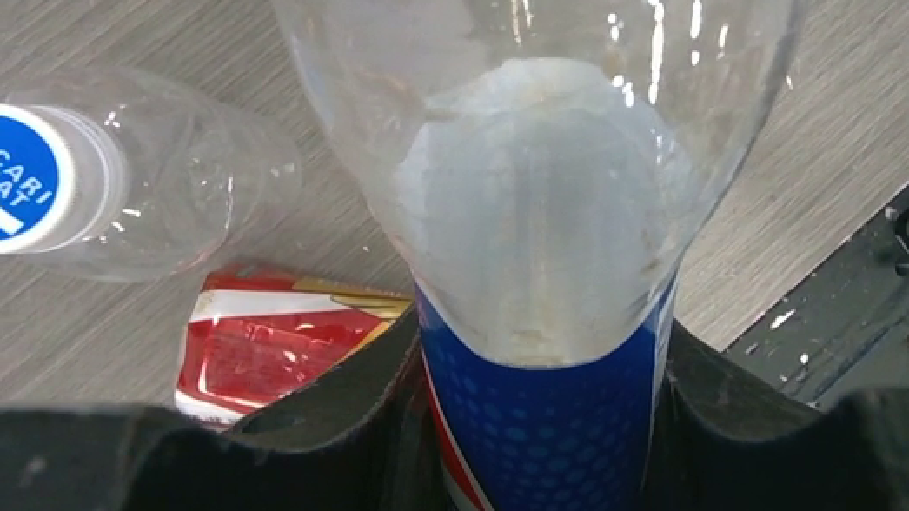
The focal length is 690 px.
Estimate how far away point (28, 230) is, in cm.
13.0
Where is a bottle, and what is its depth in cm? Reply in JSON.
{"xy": [134, 178], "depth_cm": 15.9}
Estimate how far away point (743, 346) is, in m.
0.392
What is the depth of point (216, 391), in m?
0.277
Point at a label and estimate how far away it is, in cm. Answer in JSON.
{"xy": [26, 162], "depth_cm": 13.0}
